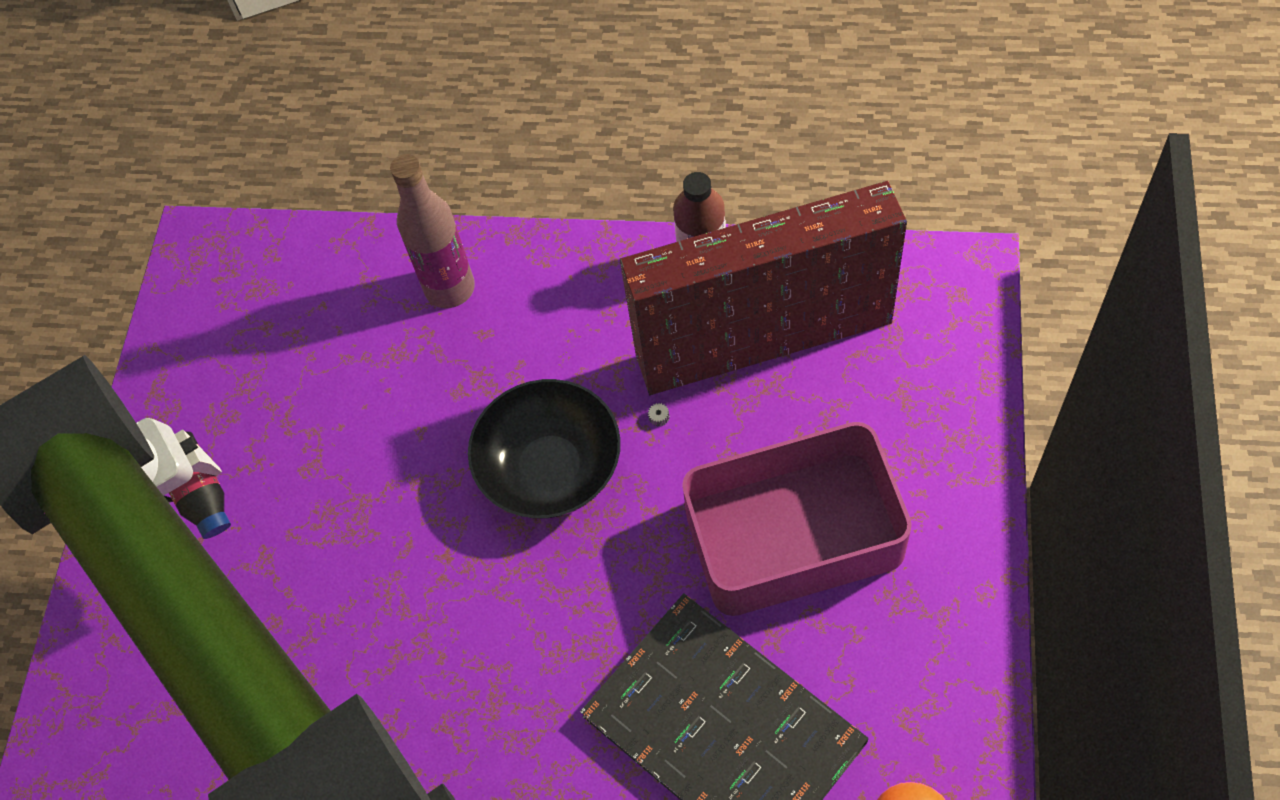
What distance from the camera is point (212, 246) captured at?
1726mm

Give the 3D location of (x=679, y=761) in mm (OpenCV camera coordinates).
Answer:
(38, 346, 1380)

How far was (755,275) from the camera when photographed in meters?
1.433

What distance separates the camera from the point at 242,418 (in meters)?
1.614

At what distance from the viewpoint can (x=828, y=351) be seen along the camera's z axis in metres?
1.594

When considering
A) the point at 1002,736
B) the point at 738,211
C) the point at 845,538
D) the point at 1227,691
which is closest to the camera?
the point at 1227,691

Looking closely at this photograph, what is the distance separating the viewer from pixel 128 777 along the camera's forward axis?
143.6 cm

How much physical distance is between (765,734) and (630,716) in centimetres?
13.2

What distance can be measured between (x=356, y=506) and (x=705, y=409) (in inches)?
15.40

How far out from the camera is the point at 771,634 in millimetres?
1451

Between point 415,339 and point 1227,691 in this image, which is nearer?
point 1227,691

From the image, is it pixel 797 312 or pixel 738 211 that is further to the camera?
pixel 738 211

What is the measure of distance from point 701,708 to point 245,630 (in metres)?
0.559

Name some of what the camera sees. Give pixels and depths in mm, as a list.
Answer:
- bin (796, 518): 1503 mm
- gear (658, 415): 1561 mm

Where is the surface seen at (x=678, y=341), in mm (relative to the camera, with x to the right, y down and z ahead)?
(40, -61, 1501)

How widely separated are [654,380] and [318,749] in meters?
0.747

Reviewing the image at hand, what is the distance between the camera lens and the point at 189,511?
4.613 feet

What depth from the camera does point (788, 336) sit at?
1.560 m
